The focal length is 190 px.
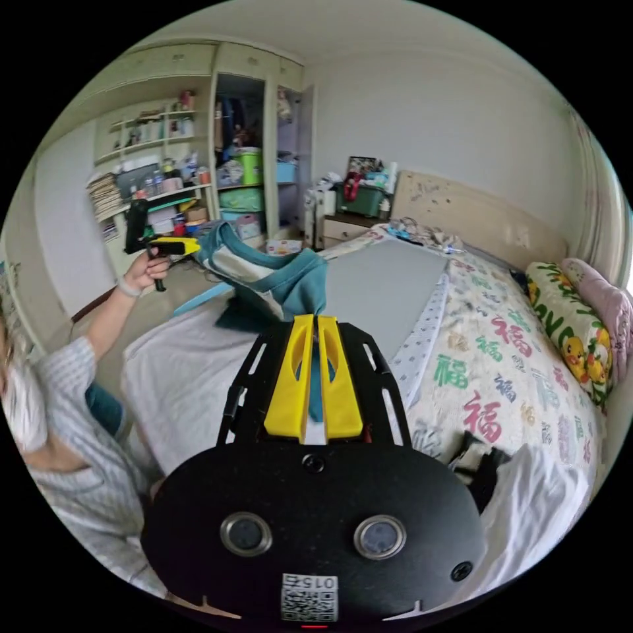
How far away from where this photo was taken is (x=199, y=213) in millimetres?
1652

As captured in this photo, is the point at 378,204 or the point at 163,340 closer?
the point at 163,340

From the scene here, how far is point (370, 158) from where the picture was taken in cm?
160.9

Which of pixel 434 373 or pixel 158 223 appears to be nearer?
pixel 434 373

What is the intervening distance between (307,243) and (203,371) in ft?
7.116

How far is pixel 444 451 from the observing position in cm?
25.8

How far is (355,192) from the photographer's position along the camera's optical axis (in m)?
1.658

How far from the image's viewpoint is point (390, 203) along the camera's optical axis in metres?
1.752

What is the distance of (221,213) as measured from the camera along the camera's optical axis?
5.999 feet

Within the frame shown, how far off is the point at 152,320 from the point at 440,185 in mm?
3066

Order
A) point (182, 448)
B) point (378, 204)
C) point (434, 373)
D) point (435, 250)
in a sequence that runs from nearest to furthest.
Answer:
point (182, 448)
point (434, 373)
point (435, 250)
point (378, 204)

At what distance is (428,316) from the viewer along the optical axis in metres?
0.550

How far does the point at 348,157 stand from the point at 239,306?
7.866 feet

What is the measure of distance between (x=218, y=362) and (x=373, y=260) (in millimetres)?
841

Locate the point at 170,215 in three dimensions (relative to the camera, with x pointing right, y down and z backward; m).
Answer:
(-1.625, -1.219, -1.553)

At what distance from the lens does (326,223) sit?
1.842 m

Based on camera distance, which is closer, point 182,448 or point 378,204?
point 182,448

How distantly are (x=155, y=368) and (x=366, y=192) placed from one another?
7.088 ft

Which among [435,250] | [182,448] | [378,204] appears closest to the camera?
[182,448]

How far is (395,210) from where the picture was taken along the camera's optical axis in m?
1.755

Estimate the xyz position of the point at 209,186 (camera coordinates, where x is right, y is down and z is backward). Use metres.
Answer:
(-1.126, -1.473, -1.526)

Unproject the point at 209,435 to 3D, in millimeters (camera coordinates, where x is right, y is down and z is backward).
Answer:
(-182, 195, -263)

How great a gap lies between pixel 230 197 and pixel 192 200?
47.3 cm
